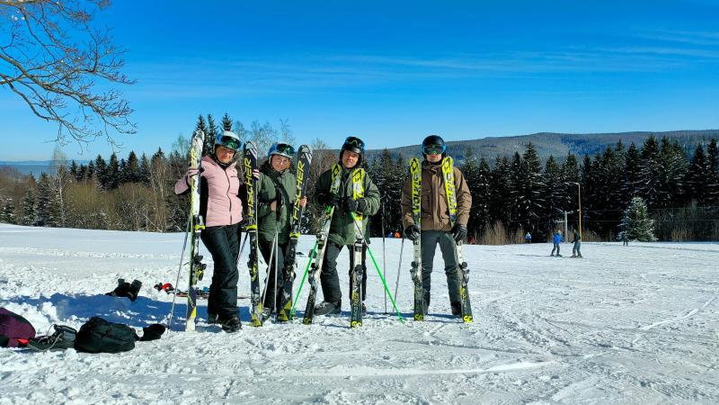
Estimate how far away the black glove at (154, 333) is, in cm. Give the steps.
Opposite edges: (139, 337), (165, 330)
Physical span ≈ 27.6 cm
Span in pixels = √((165 − 139)² + (337 − 330)²) = 27 px
Focal length ≈ 490 px
Depth = focal length × physical span ÷ span in pixels = 490 × 27.6 ÷ 27 = 500.9 cm
